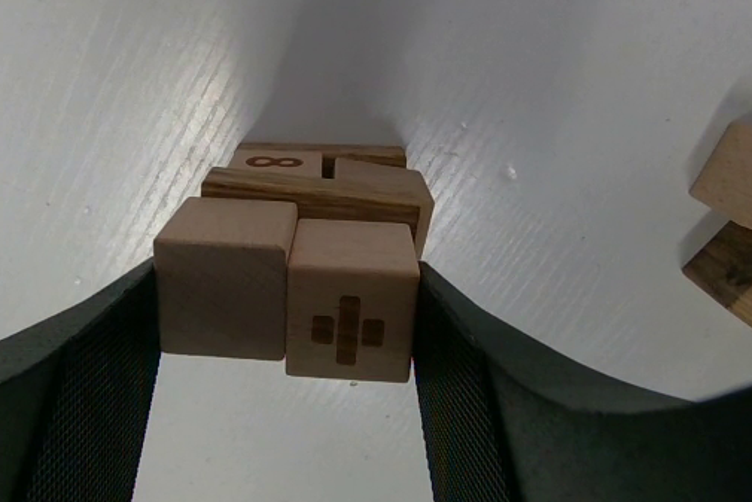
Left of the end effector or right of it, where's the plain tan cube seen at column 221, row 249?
Hmm, left.
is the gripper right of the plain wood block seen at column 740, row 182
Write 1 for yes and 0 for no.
0
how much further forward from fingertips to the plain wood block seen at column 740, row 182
Around 4.8 centimetres to go.
